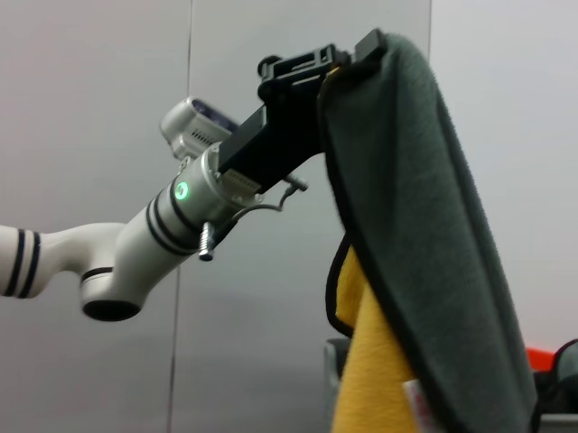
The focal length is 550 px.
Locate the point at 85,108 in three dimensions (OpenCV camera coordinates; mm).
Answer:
(-273, -143, 719)

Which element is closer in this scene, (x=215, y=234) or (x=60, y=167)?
(x=215, y=234)

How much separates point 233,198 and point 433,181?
0.158 metres

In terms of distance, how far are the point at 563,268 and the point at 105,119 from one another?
600 mm

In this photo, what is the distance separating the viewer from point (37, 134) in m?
0.698

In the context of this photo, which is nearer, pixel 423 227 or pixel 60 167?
pixel 423 227

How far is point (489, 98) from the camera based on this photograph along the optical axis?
79.1cm

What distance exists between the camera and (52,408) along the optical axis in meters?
0.680

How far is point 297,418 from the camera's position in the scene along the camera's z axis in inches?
30.96

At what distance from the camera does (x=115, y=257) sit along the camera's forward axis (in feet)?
1.525

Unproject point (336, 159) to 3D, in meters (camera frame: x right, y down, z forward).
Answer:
(0.021, -0.029, 0.272)

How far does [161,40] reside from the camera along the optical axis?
29.91 inches

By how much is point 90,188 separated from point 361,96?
0.537 m

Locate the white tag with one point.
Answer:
(414, 398)

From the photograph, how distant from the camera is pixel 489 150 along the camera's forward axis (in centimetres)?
78.0

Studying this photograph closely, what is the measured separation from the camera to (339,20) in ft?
2.815

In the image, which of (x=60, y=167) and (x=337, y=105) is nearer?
(x=337, y=105)

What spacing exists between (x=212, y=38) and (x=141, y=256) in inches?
17.80
